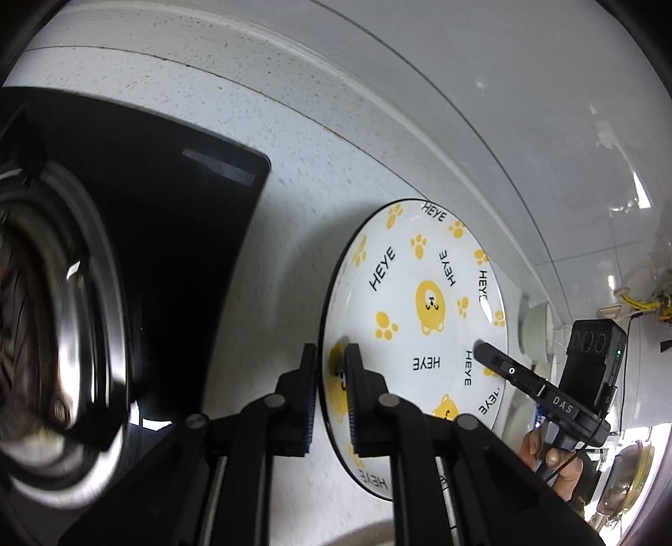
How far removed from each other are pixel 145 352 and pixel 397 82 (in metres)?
0.25

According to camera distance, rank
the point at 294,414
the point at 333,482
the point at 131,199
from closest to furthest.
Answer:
1. the point at 294,414
2. the point at 131,199
3. the point at 333,482

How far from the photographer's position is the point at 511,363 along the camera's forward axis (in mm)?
191

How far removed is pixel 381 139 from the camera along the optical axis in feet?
0.67

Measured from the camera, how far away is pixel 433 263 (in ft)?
0.66

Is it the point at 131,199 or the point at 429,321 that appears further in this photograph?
the point at 429,321

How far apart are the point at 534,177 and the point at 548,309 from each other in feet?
1.18

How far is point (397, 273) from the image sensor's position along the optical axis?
0.18 metres

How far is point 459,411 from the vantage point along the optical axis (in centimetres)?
19.5

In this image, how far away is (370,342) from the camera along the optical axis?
0.514 feet

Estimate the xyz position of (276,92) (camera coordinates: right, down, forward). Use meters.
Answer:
(-0.046, -0.155, 0.166)

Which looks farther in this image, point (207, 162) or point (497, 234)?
point (497, 234)

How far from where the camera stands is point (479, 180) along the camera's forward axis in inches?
9.11

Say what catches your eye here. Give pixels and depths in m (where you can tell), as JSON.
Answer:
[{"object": "white plate", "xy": [425, 310], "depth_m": 0.189}, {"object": "black cooktop", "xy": [167, 236], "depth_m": 0.122}, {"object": "pale bowl", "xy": [535, 332], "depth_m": 0.381}, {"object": "shiny steel pot", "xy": [63, 337]}]

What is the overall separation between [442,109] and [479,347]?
0.712 ft

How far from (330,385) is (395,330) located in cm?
6.5

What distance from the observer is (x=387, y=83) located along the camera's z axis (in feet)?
0.51

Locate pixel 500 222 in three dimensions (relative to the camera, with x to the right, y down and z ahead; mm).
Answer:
(217, -77, 279)
